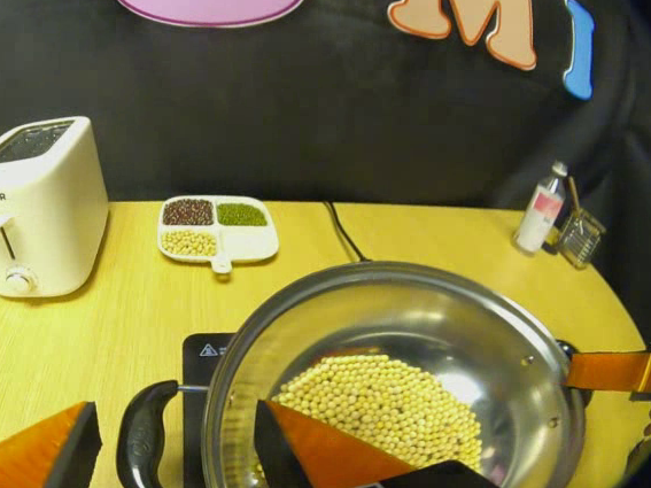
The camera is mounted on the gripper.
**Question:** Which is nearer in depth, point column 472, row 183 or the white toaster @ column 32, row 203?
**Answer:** white toaster @ column 32, row 203

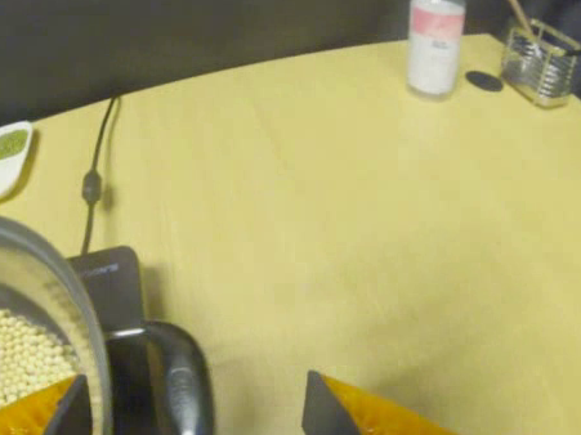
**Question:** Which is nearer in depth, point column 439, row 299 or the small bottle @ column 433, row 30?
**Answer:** point column 439, row 299

